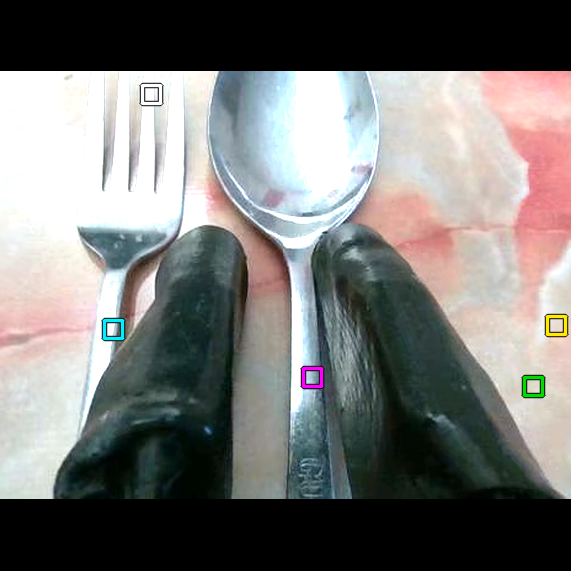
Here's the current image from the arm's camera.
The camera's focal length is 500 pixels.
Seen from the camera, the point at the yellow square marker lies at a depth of 4.7 in.
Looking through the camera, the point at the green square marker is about 4.4 in away.
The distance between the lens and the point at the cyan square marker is 3.8 in.
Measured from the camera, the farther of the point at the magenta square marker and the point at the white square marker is the point at the white square marker.
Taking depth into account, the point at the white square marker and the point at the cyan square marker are 2.4 in apart.
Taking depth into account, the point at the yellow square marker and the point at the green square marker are 0.7 in apart.
